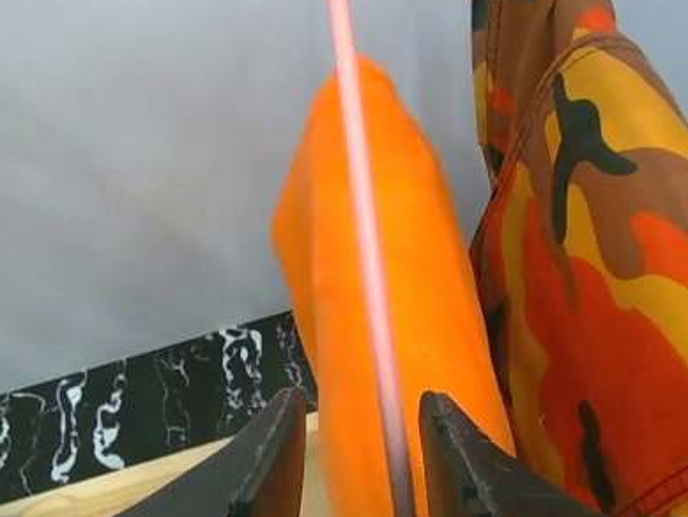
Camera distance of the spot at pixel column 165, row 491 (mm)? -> 88 millimeters.
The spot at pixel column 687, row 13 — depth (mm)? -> 538 millimeters.
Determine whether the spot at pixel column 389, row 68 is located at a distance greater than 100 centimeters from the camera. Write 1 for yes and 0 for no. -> 0
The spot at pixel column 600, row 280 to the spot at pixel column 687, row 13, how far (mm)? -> 378 millimeters.
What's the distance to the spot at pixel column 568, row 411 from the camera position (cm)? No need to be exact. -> 31 centimeters.
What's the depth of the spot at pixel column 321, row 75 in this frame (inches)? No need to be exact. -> 19 inches.
